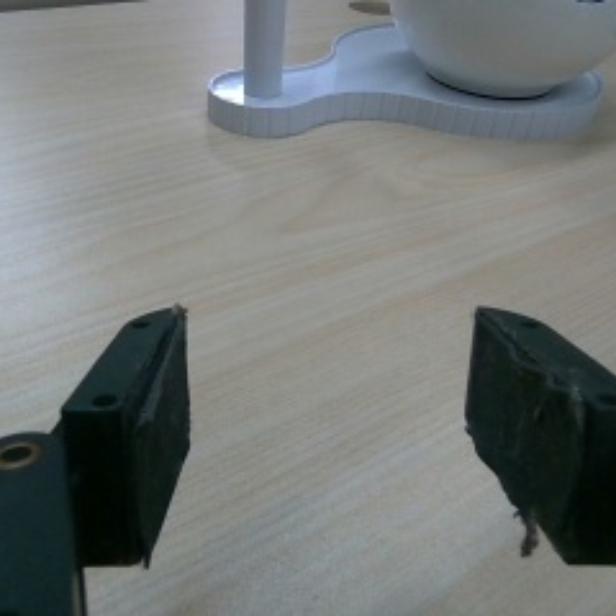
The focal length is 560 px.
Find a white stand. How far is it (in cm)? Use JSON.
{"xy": [370, 83], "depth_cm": 30.9}
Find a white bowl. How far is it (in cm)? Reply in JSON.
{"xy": [501, 47], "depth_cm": 27.0}
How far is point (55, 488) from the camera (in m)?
0.060
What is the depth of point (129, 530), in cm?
7.0
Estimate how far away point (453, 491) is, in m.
0.138
